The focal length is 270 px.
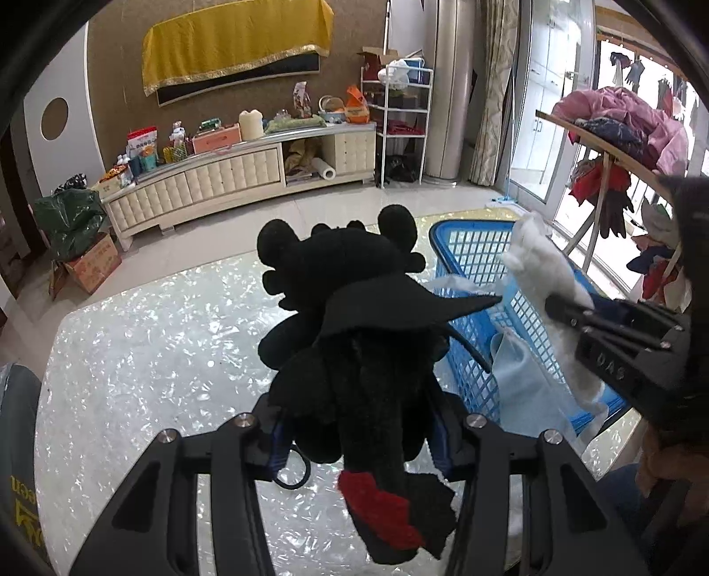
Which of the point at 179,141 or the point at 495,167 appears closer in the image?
the point at 179,141

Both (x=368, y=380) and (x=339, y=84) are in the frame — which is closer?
(x=368, y=380)

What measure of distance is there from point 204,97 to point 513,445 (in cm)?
192.2

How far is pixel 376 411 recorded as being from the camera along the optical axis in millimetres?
84

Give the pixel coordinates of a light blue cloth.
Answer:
(523,390)

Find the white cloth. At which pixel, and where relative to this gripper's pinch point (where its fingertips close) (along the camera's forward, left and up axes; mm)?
[540,265], offset (40, -138, 58)

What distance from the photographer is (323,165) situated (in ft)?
5.156

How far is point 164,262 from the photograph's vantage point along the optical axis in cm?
114.7

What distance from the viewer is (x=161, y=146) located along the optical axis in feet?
3.729

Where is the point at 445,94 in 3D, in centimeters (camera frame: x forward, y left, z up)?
(134.9, -57.5, 132.9)

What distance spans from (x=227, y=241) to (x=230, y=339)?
1092mm

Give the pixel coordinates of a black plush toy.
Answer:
[346, 319]

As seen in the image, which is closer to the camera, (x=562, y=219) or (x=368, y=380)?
(x=368, y=380)

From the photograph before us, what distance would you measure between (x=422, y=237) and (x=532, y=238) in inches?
13.24

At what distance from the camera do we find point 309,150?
5.329ft

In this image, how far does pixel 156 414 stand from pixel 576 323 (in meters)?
0.438

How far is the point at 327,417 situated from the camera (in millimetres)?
88

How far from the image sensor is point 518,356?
0.513ft

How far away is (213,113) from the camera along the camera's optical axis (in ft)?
4.022

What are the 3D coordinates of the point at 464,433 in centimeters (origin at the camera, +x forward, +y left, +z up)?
(7.3, -3.4, -4.3)
